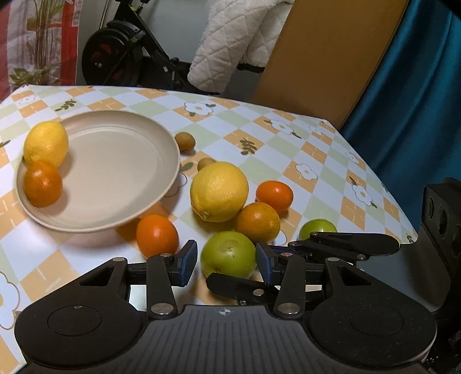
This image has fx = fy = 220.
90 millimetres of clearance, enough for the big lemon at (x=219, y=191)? Yes
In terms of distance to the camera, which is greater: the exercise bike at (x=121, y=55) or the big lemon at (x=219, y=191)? exercise bike
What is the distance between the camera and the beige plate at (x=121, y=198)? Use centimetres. 20.0
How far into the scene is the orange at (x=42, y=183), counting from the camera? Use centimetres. 14.4
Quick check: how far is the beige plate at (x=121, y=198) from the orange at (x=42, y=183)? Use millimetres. 85
